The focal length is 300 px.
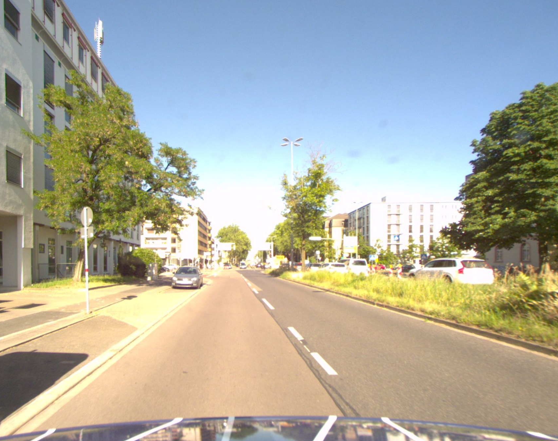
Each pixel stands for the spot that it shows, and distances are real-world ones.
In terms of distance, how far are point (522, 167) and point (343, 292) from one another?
2344 centimetres

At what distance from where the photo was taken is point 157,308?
1028 cm

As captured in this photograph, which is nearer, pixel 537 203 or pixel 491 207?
pixel 537 203

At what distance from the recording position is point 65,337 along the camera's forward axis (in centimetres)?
579

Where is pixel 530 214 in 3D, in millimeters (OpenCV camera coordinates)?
(19440, -111, 27773)

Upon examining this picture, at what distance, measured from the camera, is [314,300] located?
13216mm

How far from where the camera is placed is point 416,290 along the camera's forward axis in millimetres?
10583

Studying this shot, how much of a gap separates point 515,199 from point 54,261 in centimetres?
3835

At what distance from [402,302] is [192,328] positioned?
666cm

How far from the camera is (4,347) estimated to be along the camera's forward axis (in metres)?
4.76

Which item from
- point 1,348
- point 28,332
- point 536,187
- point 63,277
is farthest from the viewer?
point 536,187

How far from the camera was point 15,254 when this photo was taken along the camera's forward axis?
13551mm

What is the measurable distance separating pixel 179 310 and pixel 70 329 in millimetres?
4315

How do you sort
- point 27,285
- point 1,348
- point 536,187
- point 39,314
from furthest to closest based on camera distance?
point 536,187 > point 27,285 > point 39,314 > point 1,348

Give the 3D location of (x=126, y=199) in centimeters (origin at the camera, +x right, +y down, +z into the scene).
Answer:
(-922, -128, 1708)

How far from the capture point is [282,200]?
29.4 meters

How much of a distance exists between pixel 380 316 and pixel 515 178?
26.0 m

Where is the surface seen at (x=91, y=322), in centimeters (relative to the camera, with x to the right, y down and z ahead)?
(-532, 281, 739)

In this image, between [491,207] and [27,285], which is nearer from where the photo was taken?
[27,285]

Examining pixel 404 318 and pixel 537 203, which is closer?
pixel 404 318

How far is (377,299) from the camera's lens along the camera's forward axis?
36.9ft

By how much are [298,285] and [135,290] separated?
11229 mm

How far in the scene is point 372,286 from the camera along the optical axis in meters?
13.6
